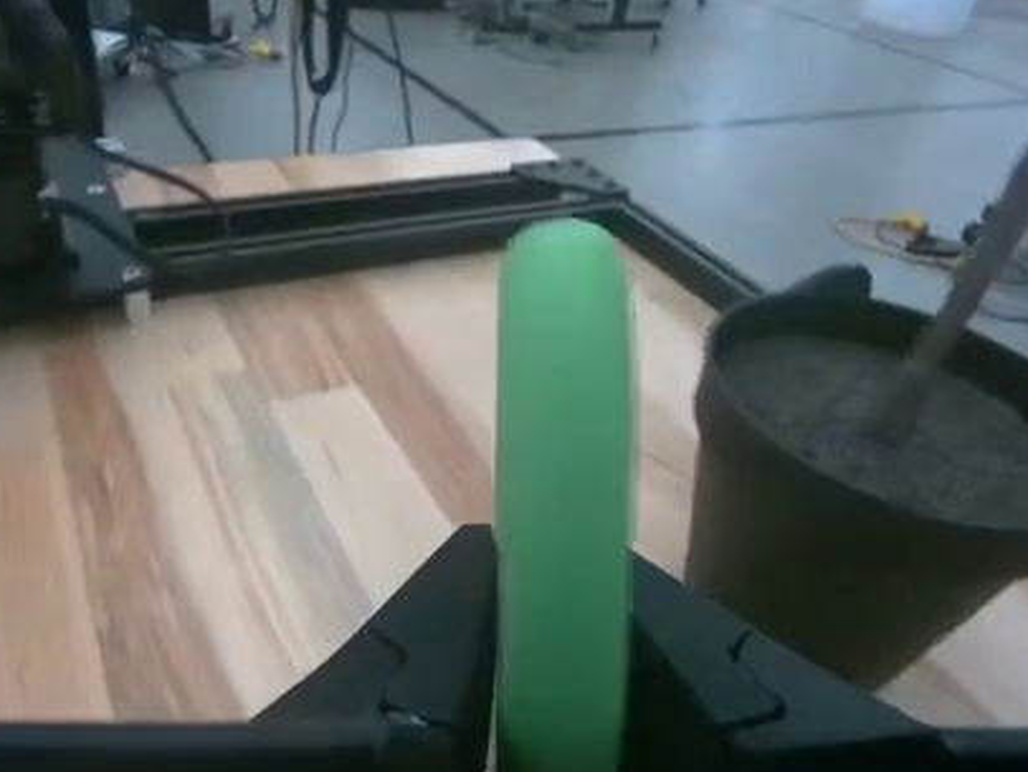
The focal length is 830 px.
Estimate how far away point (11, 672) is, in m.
0.254
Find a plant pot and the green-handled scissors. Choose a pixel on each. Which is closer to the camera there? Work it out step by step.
Plant pot: at (897, 484), depth ≈ 23.1 cm
Green-handled scissors: at (558, 411), depth ≈ 6.9 cm
Compare the depths: 6.9 < 23.1
Answer: green-handled scissors
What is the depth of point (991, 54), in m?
4.185
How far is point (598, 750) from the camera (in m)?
0.071
